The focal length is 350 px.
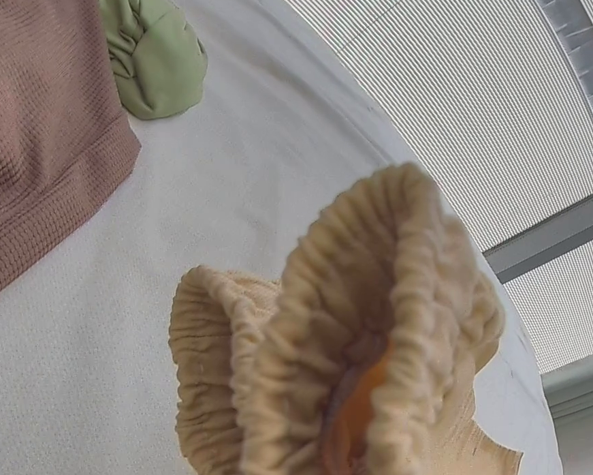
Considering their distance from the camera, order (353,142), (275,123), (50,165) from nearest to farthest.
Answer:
(50,165) → (275,123) → (353,142)

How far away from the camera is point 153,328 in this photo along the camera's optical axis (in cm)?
14.1

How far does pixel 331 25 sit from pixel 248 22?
726 mm

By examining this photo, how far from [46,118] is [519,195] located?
148.9 centimetres

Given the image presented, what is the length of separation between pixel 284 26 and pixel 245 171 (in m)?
0.537

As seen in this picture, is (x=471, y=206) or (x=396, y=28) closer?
(x=396, y=28)

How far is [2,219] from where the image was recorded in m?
0.110

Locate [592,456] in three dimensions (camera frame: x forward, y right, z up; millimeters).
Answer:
(1250, 1591, -1024)

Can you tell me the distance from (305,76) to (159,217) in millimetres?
409

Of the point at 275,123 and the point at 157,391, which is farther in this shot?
the point at 275,123

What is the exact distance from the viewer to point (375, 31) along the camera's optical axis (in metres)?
1.077

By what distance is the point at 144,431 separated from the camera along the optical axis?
11.1 centimetres

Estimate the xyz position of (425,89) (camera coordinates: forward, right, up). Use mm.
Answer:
(1142, 413, 504)

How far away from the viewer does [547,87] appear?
1.047 metres

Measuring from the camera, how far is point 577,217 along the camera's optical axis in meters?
1.192

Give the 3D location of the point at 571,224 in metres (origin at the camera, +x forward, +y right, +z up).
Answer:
(1.196, 1.065, 0.115)

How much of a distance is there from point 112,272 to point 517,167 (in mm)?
1421

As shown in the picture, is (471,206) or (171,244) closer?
(171,244)

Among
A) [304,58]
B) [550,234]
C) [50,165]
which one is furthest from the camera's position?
[550,234]

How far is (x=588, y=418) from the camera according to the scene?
1.399 metres

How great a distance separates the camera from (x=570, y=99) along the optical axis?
104.3cm

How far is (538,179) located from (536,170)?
0.134 feet

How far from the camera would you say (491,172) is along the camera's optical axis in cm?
124.5
